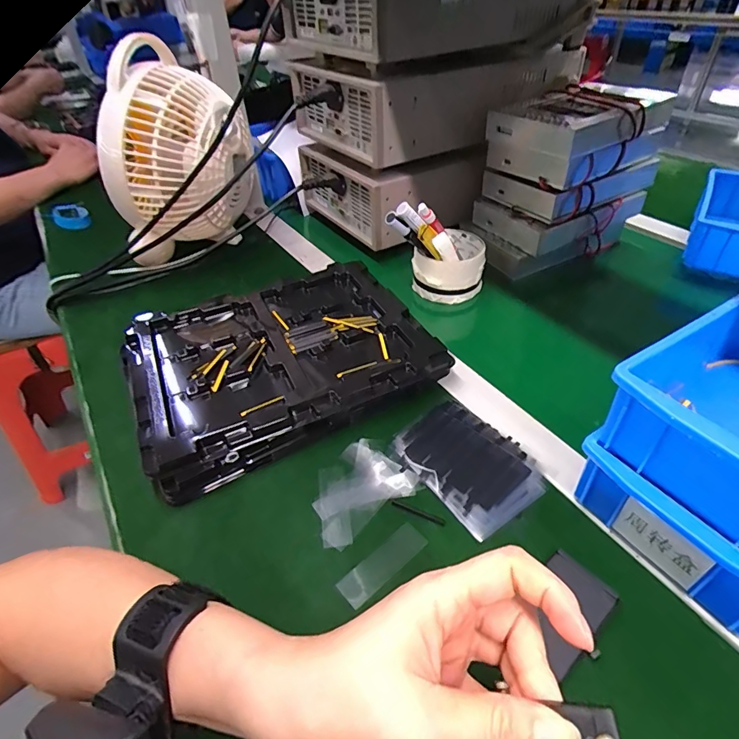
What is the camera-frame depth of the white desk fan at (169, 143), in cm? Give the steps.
Edge pixels: (150, 33), (150, 266)
Physical size across the line of sight ≈ 28.2 cm
Size in pixels = 266 - 33 = 233 px
Focal length ≈ 450 px
Distance from the camera = focal length · physical size / size in pixels = 450 · 28.2 / 233 = 54.5 cm
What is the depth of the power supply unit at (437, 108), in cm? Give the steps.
Edge pixels: (291, 84), (581, 71)
Physical size across the line of sight ≈ 39.4 cm
Size in pixels = √((581 - 291)² + (84 - 71)²) = 290 px
Distance from the camera = focal length · physical size / size in pixels = 450 · 39.4 / 290 = 61.1 cm
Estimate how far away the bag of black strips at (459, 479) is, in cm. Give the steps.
Edge pixels: (423, 415), (517, 515)
Physical size across the line of sight ≈ 11.1 cm
Size in pixels = √((517 - 423)² + (515 - 415)²) = 137 px
Distance from the camera = focal length · physical size / size in pixels = 450 · 11.1 / 137 = 36.5 cm
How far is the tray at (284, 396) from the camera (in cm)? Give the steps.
Edge pixels: (144, 472), (430, 334)
Physical size across the line of sight ≈ 30.7 cm
Size in pixels = √((430 - 144)² + (472 - 334)²) = 318 px
Distance from the camera = focal length · physical size / size in pixels = 450 · 30.7 / 318 = 43.4 cm
